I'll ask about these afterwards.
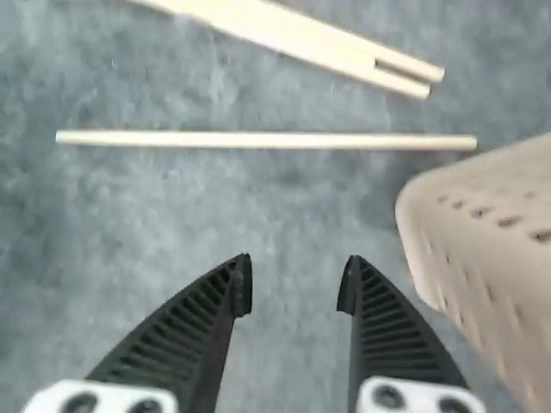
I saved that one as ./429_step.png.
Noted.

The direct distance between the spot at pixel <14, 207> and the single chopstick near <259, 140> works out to 5in.
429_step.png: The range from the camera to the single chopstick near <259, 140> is 8in.
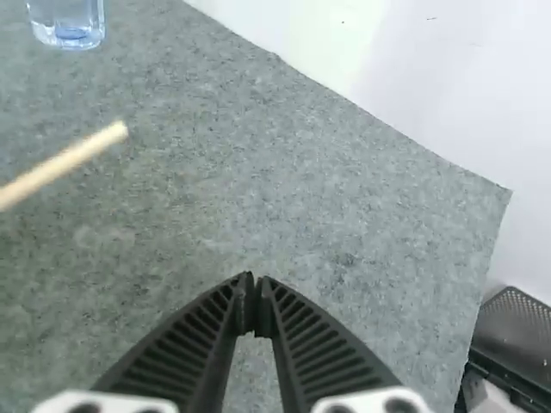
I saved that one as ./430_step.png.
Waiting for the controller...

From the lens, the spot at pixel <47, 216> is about 9in away.
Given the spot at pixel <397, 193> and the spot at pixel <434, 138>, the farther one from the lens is the spot at pixel <434, 138>.
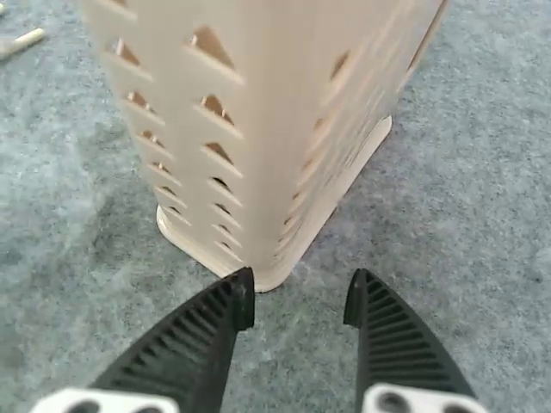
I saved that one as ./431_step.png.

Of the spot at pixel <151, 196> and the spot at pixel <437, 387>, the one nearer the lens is the spot at pixel <437, 387>.
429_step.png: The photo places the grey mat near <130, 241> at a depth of 8in.
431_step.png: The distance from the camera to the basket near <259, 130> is 3in.
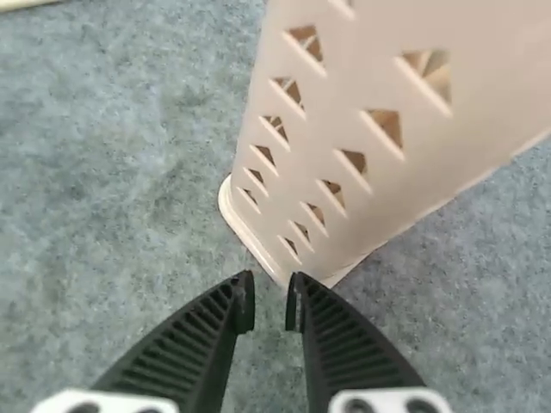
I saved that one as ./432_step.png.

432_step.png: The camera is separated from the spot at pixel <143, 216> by 6in.
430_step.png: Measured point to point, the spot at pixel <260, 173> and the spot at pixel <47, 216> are 6in apart.
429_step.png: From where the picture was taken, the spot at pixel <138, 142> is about 8in away.
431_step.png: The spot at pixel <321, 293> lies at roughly 6in from the camera.
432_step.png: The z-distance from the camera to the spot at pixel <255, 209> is 6in.
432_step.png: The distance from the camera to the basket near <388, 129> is 3in.
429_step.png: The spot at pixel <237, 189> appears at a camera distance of 8in.
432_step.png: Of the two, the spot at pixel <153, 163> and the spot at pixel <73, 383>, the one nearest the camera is the spot at pixel <73, 383>.
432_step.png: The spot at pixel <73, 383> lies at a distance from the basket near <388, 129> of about 5in.
